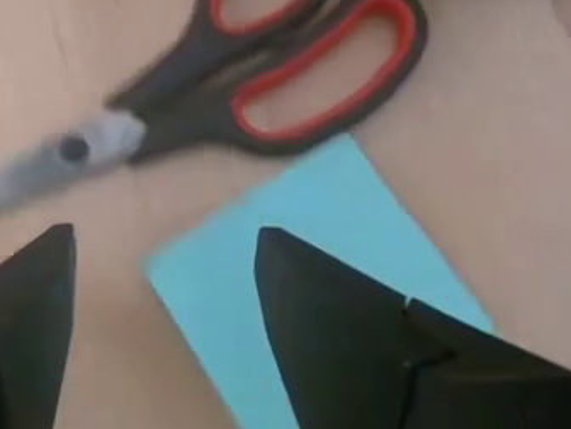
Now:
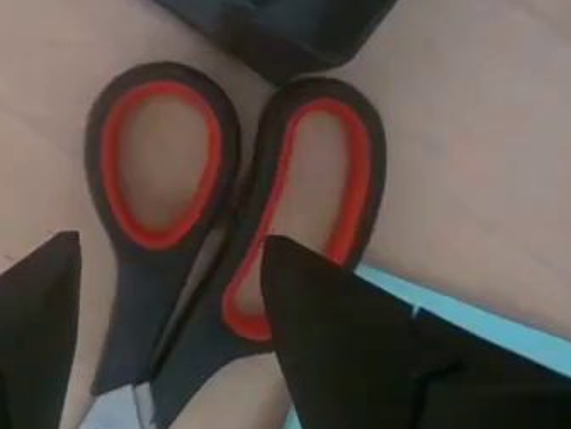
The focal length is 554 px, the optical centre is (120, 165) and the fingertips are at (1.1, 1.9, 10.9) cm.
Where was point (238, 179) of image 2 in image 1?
[302, 25]
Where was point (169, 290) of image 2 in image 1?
[209, 61]
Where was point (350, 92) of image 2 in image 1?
[415, 6]
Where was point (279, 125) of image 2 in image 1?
[351, 3]
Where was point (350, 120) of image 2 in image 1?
[405, 27]
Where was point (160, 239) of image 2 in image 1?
[227, 25]
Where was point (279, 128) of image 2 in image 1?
[349, 5]
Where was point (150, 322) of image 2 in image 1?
[184, 72]
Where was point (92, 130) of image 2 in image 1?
out of view
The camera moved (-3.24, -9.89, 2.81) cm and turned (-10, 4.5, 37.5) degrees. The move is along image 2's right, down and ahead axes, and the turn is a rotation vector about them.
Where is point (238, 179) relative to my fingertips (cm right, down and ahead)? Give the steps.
Match in image 1: (302, 25)
Lens distortion: small
Without the rotation = (302, 25) rotated by (10, -4.5, -37.5) degrees = (109, -150)
Shift in y = -150 - 179 = -329 px
Pixels from centre = -150 - 165 = -315 px
Depth = (focal length · move down - pixels from centre · move ahead) / shift = (554 · (-9.89) - (-315) · 2.81) / (-329) = (-5479.06 - (-885.15)) / (-329) = -4593.91 / (-329) = 14.0 cm
Right of the camera = (x - centre x) · depth / focal length = (238 - 120) · 14.0 / 554 = 3.0 cm
Down from the camera = (y - centre y) · depth / focal length = (179 - 165) · 14.0 / 554 = 0.4 cm
From the fingertips = (right, down, depth) - fingertips = (3.0, 0.4, 14.0) - (1.1, 1.9, 10.9) = (1.9, -1.5, 3.1) cm
Would the fingertips close on that exact spot? no
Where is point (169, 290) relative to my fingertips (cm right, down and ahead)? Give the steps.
Match in image 1: (209, 61)
Lens distortion: small
Without the rotation = (209, 61) rotated by (10, -4.5, -37.5) degrees = (54, -57)
Shift in y = -57 - 290 = -347 px
Pixels from centre = -57 - 165 = -222 px
Depth = (focal length · move down - pixels from centre · move ahead) / shift = (554 · (-9.89) - (-222) · 2.81) / (-347) = (-5479.06 - (-623.82)) / (-347) = -4855.24 / (-347) = 14.0 cm
Right of the camera = (x - centre x) · depth / focal length = (169 - 120) · 14.0 / 554 = 1.2 cm
Down from the camera = (y - centre y) · depth / focal length = (290 - 165) · 14.0 / 554 = 3.2 cm
From the fingertips = (right, down, depth) - fingertips = (1.2, 3.2, 14.0) - (1.1, 1.9, 10.9) = (0.1, 1.3, 3.1) cm
Would the fingertips close on that exact spot? no
